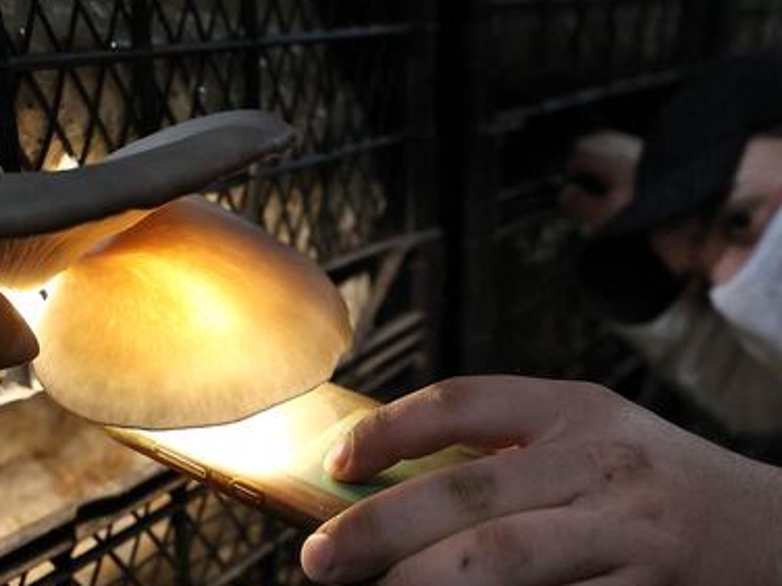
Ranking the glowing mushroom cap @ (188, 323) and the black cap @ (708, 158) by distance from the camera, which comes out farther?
black cap
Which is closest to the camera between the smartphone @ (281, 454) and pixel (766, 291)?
smartphone @ (281, 454)
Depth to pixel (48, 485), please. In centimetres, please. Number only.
42.8
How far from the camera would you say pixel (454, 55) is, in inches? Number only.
21.1
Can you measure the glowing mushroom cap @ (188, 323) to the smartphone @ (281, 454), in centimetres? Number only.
4.6
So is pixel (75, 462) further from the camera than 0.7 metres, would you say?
No.
